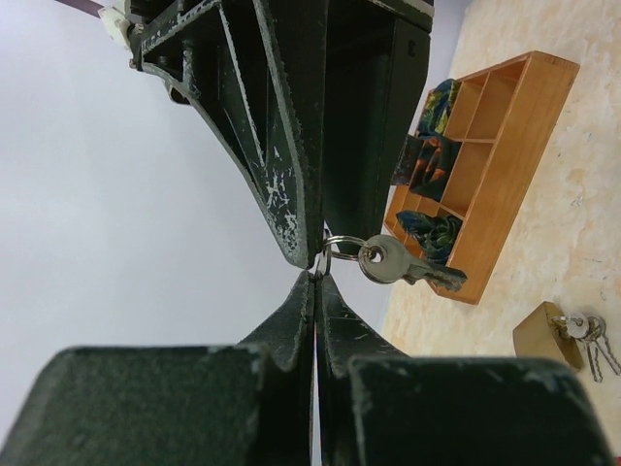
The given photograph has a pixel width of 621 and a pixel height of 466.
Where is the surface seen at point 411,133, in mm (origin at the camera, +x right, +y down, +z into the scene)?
(192, -199, 754)

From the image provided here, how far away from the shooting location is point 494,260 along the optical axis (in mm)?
405

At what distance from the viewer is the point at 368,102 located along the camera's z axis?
0.126m

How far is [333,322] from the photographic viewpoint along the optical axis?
9.4 cm

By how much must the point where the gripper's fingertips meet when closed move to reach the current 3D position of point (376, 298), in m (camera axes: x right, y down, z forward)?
(0.120, 0.108, 0.595)

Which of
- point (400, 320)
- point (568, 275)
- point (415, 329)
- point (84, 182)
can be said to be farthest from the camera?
point (84, 182)

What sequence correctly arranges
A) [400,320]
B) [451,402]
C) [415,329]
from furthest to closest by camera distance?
[400,320] > [415,329] > [451,402]

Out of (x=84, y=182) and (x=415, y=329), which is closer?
(x=415, y=329)

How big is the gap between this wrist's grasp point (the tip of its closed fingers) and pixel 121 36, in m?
0.136

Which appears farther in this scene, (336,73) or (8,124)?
(8,124)

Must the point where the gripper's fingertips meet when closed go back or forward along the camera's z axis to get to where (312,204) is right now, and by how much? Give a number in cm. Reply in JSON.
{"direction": "back", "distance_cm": 4.3}

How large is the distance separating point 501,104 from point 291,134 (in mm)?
430

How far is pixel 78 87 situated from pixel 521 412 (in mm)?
837

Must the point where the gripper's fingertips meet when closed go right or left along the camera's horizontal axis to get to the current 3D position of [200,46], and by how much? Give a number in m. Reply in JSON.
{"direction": "left", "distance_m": 0.042}

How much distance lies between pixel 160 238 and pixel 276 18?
0.681 meters

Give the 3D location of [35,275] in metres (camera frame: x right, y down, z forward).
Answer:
(-0.506, 0.075, 0.677)

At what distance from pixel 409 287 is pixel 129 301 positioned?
512 mm

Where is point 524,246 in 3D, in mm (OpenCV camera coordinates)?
(203, 12, 366)

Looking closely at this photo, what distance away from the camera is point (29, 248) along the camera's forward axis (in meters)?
0.674

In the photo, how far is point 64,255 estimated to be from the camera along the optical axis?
0.684 m

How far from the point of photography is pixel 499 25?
57.1cm

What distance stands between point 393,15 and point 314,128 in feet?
0.162

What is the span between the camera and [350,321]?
95 mm

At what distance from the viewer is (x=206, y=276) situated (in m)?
0.718

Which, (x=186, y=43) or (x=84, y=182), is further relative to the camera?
(x=84, y=182)

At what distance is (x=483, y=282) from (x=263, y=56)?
37.4 cm

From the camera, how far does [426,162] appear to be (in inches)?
21.07
